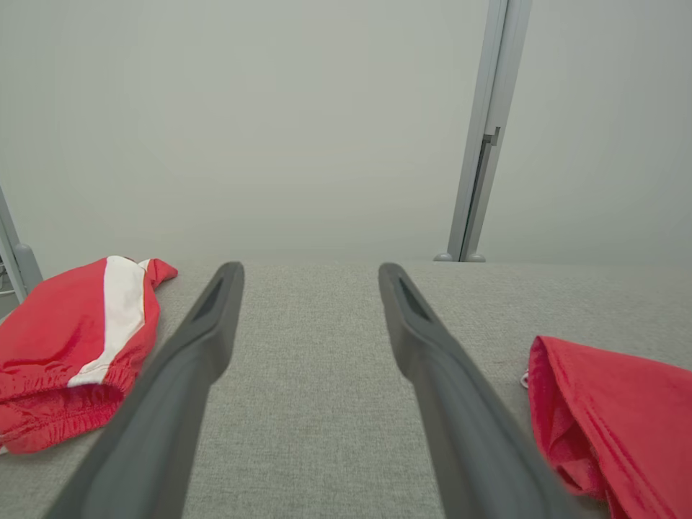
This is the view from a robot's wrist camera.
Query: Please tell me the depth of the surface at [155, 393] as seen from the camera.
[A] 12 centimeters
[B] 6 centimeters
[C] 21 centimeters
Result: B
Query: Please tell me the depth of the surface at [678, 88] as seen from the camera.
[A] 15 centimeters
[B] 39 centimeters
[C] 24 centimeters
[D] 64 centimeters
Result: D
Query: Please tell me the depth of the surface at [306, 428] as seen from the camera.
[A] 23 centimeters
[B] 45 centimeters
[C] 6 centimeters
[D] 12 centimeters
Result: A
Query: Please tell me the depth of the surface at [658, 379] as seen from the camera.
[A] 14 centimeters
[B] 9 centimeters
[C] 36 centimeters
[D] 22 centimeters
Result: D
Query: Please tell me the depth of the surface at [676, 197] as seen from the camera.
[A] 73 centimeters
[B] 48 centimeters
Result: A
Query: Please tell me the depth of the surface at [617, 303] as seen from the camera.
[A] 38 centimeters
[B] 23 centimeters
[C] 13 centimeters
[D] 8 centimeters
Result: A
